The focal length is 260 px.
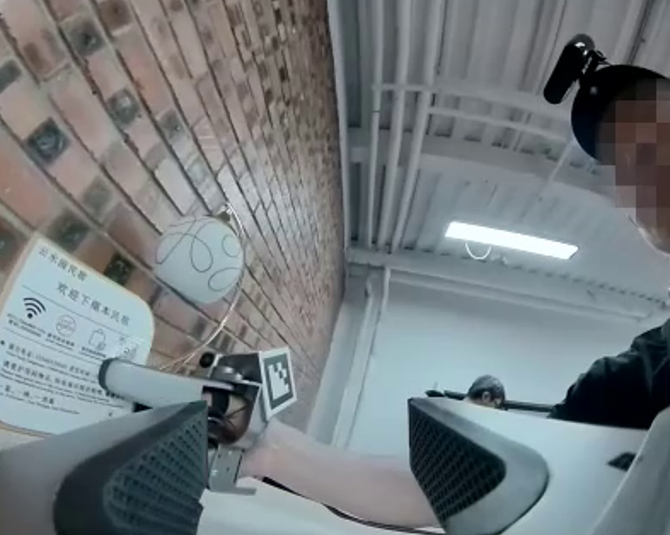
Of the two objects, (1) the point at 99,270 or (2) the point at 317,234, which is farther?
(2) the point at 317,234

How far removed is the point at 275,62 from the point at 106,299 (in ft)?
2.62

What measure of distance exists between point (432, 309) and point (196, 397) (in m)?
3.49

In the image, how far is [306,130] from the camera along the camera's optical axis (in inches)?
38.84

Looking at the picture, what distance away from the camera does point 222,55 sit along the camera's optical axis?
1.381 feet

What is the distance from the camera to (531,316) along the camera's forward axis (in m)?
3.22

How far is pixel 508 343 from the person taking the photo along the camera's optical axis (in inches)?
120.66

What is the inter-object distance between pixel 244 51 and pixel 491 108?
197.7cm

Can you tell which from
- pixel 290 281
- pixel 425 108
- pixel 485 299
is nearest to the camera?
pixel 290 281

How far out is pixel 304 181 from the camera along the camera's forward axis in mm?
1092

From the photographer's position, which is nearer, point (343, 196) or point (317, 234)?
point (317, 234)

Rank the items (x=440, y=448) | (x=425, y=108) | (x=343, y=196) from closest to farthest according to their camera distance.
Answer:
(x=440, y=448)
(x=425, y=108)
(x=343, y=196)

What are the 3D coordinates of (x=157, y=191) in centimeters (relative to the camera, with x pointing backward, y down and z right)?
(-36.3, -12.9, -29.4)

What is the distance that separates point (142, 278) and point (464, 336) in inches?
139.64

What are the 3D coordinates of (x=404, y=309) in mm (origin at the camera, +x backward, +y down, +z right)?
(-3342, 550, 929)

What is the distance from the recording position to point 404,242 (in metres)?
3.41

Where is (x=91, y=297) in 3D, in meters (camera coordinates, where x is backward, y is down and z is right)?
(-0.131, 0.020, -0.166)

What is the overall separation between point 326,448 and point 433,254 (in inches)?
130.52

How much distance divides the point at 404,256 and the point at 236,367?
3173 mm

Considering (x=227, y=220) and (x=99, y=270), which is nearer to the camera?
(x=99, y=270)

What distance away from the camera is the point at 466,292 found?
3239 millimetres

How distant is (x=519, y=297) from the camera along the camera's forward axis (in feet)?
10.45

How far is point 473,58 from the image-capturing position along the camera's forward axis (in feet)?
4.64
